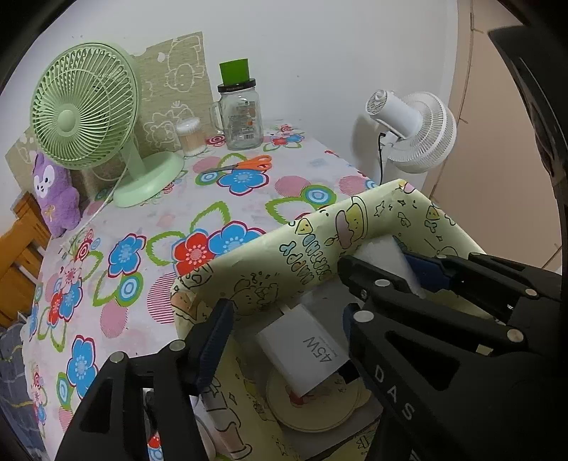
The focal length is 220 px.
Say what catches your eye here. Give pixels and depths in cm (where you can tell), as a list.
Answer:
- cotton-swab tub (192, 137): 38.3 cm
- yellow cartoon-print box (355, 227): 16.0 cm
- white floor fan (415, 131): 48.5 cm
- purple plush (56, 198)
- green lid (235, 72): 28.2 cm
- green desk fan (85, 114)

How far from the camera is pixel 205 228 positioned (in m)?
0.274

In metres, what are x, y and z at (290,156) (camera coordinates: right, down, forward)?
(0.008, -0.165, 0.372)

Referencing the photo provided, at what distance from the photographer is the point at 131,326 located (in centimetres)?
19.0

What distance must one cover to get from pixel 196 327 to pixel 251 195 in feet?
0.813

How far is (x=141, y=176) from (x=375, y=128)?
0.763m

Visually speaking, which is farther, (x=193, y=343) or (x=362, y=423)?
(x=362, y=423)

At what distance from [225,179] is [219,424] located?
1.113ft

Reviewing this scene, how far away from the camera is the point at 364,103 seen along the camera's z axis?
577 millimetres

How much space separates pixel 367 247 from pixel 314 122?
0.552m

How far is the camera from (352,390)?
0.444 ft

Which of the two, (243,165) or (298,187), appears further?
(243,165)

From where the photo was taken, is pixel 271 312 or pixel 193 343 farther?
pixel 271 312

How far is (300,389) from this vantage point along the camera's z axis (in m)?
0.120

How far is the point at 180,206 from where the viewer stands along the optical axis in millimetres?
306

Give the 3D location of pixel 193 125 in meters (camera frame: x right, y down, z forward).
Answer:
(-0.190, -0.249, 0.366)

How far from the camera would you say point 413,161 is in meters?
0.512

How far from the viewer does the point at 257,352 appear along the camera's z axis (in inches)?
6.62
